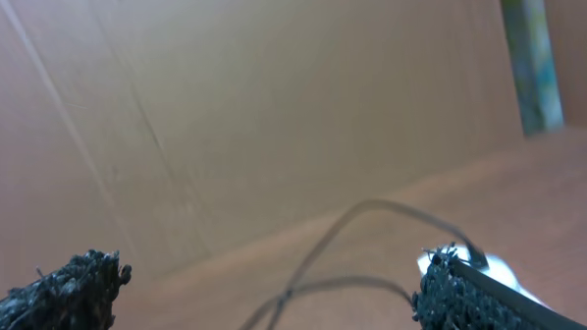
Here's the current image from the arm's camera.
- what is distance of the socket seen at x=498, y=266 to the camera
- 285 mm
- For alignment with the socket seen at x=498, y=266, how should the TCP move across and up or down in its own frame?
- Right: 202 mm; down: 142 mm
